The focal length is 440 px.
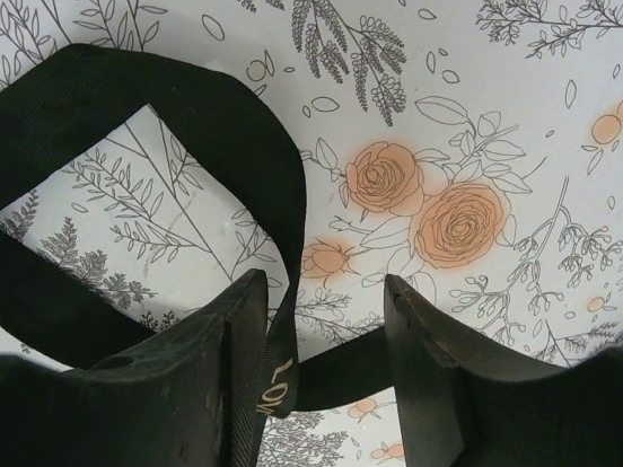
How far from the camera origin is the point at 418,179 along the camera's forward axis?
0.160 m

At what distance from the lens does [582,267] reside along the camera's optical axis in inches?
7.82

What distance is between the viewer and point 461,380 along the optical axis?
2.52 inches

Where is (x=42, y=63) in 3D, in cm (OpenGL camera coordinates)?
(-7.3, 4.6, -12.0)

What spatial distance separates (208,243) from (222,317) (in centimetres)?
6.1

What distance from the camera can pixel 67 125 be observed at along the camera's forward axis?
12.8 centimetres

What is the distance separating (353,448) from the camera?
238 mm

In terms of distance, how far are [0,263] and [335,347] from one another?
0.130 metres

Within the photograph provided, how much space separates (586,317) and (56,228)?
0.236 m

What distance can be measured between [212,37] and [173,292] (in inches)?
3.61

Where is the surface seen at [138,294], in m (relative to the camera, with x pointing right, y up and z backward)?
(-0.064, -0.023, -0.165)

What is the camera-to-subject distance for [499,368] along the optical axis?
0.068 m

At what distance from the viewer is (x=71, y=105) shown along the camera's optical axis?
0.408 ft

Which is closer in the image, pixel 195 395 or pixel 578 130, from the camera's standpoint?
pixel 195 395

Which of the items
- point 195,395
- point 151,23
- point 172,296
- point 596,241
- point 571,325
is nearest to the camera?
point 195,395

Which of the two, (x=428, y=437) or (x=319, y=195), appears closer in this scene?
(x=428, y=437)

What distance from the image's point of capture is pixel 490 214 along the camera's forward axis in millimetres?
174

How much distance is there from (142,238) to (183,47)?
6.5 cm

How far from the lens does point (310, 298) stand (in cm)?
18.0

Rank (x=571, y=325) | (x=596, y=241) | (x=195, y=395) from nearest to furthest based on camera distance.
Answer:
(x=195, y=395) < (x=596, y=241) < (x=571, y=325)

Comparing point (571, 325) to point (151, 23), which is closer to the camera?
point (151, 23)

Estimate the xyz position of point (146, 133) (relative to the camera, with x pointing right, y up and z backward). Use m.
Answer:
(-0.051, 0.031, -0.136)

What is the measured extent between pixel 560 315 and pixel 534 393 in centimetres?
19.8
